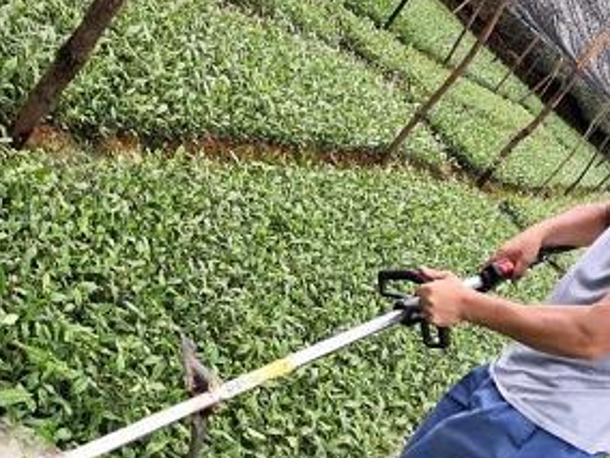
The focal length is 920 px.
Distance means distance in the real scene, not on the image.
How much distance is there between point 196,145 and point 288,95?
1673mm

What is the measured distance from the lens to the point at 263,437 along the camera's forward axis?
3994 mm

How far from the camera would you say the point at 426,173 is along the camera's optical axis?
32.9 ft

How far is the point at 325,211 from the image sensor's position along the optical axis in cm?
631

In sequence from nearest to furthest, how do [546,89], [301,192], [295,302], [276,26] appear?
[295,302]
[301,192]
[276,26]
[546,89]

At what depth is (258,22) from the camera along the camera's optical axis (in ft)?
27.2

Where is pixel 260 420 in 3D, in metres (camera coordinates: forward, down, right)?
(4.14, 0.86, -0.20)

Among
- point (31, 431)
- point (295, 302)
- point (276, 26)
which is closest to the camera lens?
point (31, 431)

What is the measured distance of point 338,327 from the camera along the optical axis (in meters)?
5.27

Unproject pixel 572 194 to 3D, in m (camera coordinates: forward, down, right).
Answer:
(16.74, -0.58, 4.58)

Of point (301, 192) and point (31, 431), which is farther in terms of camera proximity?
point (301, 192)

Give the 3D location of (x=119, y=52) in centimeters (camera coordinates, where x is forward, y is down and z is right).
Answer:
(557, -107, -113)

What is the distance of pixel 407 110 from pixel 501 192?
107 inches

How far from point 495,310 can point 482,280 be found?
62 cm

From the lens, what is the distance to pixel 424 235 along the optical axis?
7567 mm

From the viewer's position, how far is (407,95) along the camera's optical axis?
1110cm

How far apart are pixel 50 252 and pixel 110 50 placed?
6.86ft

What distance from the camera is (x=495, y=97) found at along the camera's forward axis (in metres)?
16.9

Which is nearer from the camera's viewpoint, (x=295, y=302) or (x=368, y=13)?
(x=295, y=302)

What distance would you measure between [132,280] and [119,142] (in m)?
1.41

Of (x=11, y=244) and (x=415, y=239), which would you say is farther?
(x=415, y=239)

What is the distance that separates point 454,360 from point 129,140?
271cm

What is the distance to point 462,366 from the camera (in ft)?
21.2
